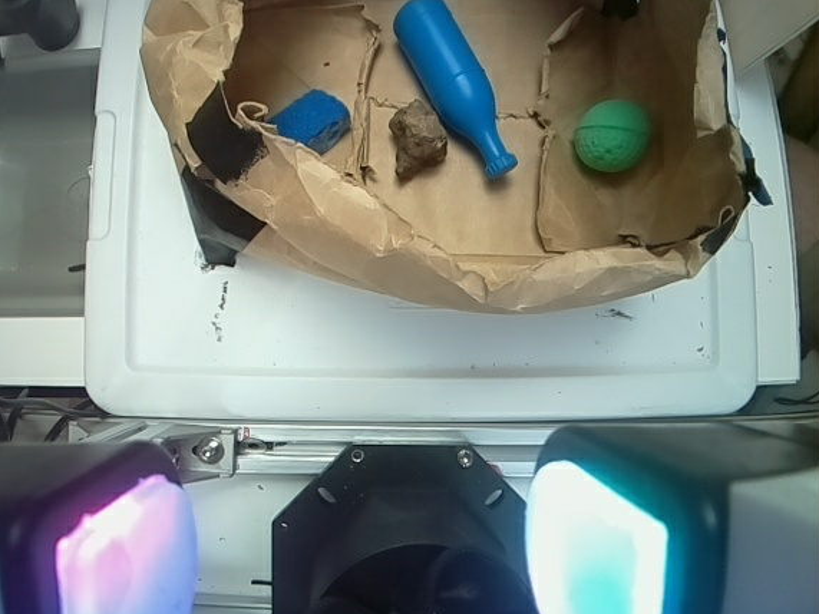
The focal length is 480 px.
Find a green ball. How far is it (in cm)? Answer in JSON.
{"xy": [613, 135], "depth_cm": 24.5}
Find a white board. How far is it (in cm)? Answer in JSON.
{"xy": [409, 340], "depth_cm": 27.6}
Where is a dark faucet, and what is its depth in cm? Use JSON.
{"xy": [7, 3], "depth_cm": 27.5}
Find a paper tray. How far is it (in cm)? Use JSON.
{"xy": [380, 247], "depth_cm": 16.0}
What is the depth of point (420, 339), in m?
0.28
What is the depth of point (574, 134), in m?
0.27
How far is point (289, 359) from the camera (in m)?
0.28
